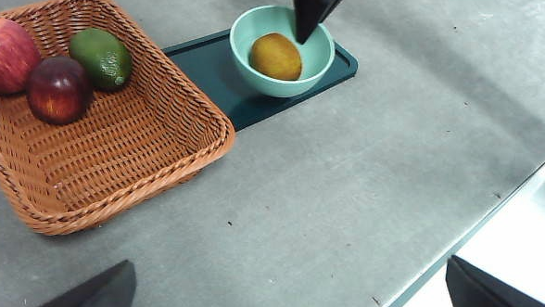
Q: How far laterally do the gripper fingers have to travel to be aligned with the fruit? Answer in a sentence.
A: Centering the tool tip on the fruit calls for a sideways translation of 0.021m to the left.
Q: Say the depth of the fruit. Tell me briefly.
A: The z-distance from the camera to the fruit is 0.509m.
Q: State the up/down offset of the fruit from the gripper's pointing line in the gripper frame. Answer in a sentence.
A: The up/down move of the end effector in its own frame that lines it up with the fruit is 0.020m up.
